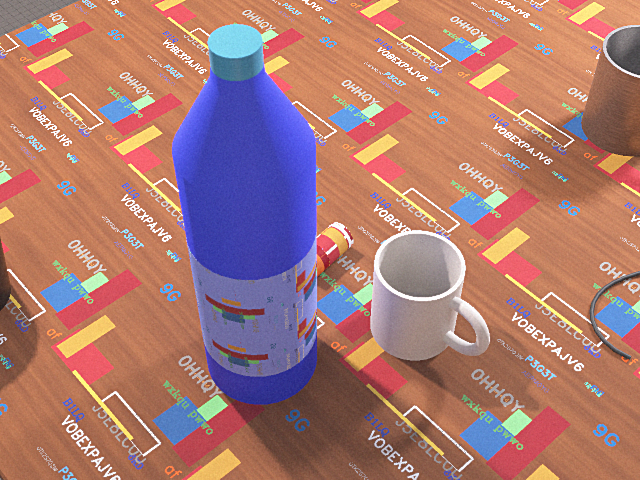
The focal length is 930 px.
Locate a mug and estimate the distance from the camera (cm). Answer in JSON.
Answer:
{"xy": [421, 318], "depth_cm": 70.0}

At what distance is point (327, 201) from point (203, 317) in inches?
9.08

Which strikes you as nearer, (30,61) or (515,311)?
(515,311)

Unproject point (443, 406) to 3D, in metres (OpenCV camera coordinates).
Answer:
(0.095, 0.128, 0.716)

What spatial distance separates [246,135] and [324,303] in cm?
28.0

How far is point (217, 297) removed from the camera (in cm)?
62.3

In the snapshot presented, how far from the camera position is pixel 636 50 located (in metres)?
0.895

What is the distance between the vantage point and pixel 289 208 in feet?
1.846

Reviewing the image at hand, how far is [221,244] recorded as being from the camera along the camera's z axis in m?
0.576

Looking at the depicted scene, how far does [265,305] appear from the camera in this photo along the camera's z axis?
2.040 ft

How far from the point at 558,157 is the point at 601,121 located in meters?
0.052

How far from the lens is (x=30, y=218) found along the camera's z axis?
2.766 ft

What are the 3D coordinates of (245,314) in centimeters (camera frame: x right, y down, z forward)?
(-5.0, 5.0, 62.8)

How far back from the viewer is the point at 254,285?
1.981 feet

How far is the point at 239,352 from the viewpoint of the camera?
0.665 metres

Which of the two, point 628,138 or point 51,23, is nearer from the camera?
point 628,138

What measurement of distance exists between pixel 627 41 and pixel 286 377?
472 mm

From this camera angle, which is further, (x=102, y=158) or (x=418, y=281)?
(x=102, y=158)
